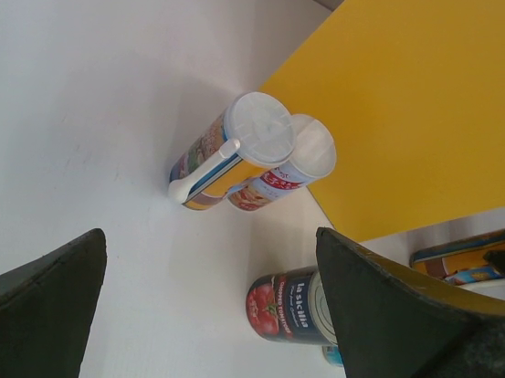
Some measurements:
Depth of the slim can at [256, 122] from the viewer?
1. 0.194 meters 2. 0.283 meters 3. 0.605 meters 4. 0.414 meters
2.
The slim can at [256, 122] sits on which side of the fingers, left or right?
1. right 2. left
1.
